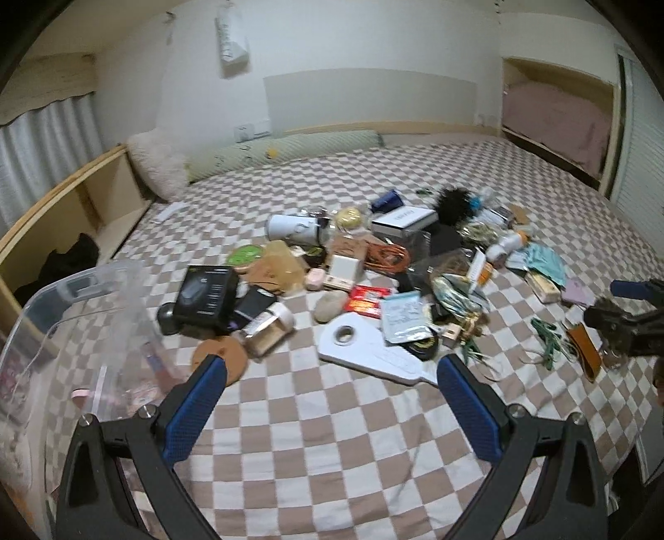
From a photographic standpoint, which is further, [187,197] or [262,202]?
[187,197]

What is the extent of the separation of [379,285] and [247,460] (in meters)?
0.351

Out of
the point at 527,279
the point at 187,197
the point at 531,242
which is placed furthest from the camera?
the point at 187,197

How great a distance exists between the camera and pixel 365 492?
0.209m

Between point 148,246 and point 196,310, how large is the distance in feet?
1.410

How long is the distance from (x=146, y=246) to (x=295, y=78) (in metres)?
0.946

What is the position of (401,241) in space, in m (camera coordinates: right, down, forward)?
(0.137, -0.082, 0.471)

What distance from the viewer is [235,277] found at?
0.417 meters

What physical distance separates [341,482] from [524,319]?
386mm

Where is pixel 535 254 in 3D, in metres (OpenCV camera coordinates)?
(0.438, -0.063, 0.409)

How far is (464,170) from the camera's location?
825mm

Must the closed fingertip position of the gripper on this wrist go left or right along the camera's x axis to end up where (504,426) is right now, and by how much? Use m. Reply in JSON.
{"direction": "right", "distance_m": 0.057}

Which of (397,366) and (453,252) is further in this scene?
(453,252)

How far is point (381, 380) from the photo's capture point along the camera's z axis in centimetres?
31.9

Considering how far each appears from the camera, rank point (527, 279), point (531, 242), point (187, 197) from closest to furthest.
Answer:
point (527, 279)
point (531, 242)
point (187, 197)

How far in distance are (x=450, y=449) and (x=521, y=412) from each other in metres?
0.240

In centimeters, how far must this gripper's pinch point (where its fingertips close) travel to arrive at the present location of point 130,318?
17.8

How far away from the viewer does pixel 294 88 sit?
0.909 metres

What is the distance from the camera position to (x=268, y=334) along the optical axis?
14.61 inches

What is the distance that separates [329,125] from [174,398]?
4.209ft

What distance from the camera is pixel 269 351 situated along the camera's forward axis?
14.82 inches

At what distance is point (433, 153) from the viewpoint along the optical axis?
970mm

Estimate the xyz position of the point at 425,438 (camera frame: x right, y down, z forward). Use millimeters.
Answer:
(116, 184, 248)

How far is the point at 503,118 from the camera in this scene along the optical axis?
1084mm

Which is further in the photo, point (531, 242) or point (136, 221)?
point (136, 221)

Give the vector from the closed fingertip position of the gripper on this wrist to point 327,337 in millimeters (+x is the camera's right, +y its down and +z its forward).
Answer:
(-3, 44, 236)

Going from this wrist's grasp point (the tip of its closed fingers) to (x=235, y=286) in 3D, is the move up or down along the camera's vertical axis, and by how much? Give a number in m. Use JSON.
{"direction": "up", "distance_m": 0.031}
